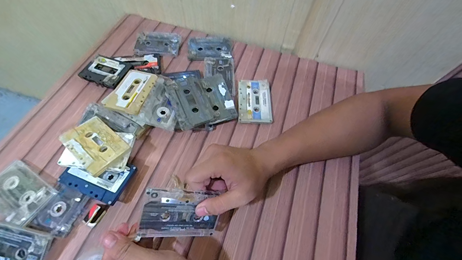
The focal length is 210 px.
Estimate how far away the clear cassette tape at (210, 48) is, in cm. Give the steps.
Endpoints: (187, 49), (232, 47)
Actual span ≈ 10.2 cm
Apparent span = √((232 − 187)² + (49 − 47)²) = 45 px
Depth = focal length × actual span / apparent span = 210 × 10.2 / 45 = 47.6 cm
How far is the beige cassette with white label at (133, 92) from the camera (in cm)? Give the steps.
Endpoints: (140, 71), (118, 111)
Actual span ≈ 8.5 cm
Apparent span = √((140 − 118)² + (111 − 71)²) = 46 px
Depth = focal length × actual span / apparent span = 210 × 8.5 / 46 = 38.8 cm
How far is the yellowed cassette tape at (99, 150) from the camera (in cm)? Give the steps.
Endpoints: (76, 126), (113, 167)
Actual span ≈ 8.5 cm
Apparent span = √((113 − 76)² + (167 − 126)²) = 55 px
Depth = focal length × actual span / apparent span = 210 × 8.5 / 55 = 32.5 cm
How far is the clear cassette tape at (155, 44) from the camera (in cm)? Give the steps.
Endpoints: (135, 43), (180, 44)
Actual span ≈ 10.5 cm
Apparent span = √((180 − 135)² + (44 − 43)²) = 45 px
Depth = focal length × actual span / apparent span = 210 × 10.5 / 45 = 49.0 cm
